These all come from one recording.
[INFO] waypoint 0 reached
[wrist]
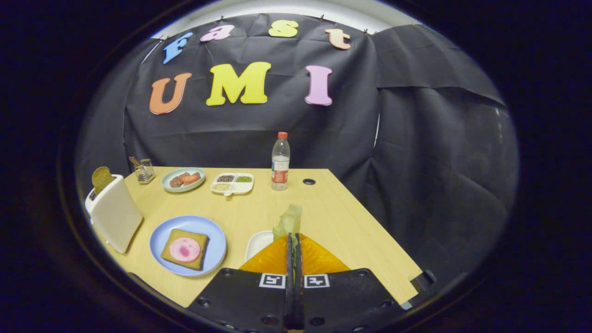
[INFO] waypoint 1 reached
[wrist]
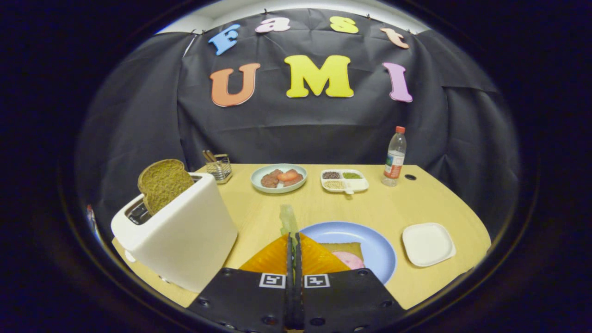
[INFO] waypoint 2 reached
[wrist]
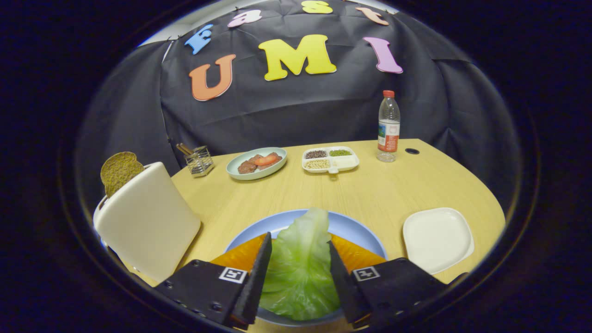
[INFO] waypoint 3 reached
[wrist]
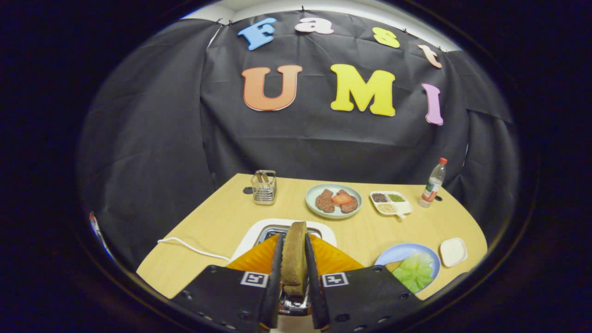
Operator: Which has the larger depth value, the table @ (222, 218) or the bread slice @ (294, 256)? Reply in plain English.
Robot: Checking the table @ (222, 218) against the bread slice @ (294, 256), the farther from the camera turns out to be the table.
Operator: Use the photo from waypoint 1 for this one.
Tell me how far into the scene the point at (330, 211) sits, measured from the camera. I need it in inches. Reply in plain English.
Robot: The z-distance from the camera to the point at (330, 211) is 14.5 inches.
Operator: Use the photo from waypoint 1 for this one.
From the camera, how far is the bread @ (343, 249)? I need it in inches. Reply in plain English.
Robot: The depth of the bread @ (343, 249) is 8.7 inches.
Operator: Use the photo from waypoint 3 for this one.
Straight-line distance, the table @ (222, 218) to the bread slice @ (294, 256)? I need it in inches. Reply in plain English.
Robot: A string stretched from the table @ (222, 218) to the bread slice @ (294, 256) would measure 16.2 inches.
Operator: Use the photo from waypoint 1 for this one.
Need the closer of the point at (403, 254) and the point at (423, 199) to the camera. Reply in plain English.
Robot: Looking at the point at (403, 254) and the point at (423, 199), the camera sits closer to the point at (403, 254).
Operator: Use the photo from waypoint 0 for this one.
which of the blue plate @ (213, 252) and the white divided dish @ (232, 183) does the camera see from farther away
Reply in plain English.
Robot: Between the white divided dish @ (232, 183) and the blue plate @ (213, 252), the one that lies farther from the camera is the white divided dish.
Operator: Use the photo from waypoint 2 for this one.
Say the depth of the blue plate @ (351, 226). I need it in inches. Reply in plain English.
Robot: The camera is separated from the blue plate @ (351, 226) by 7.5 inches.
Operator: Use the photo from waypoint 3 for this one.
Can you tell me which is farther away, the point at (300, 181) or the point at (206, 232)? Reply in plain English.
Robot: Of the point at (300, 181) and the point at (206, 232), the one farther from the camera is the point at (300, 181).
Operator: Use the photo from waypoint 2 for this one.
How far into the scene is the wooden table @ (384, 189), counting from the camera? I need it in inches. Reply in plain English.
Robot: The wooden table @ (384, 189) sits 11.3 inches from the camera.
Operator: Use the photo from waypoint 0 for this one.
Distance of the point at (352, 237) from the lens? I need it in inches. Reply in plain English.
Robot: The distance from the camera to the point at (352, 237) is 13.6 inches.
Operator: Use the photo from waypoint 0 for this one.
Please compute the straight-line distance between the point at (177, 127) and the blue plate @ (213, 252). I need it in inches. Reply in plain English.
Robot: Straight-line distance, the point at (177, 127) to the blue plate @ (213, 252): 32.7 inches.
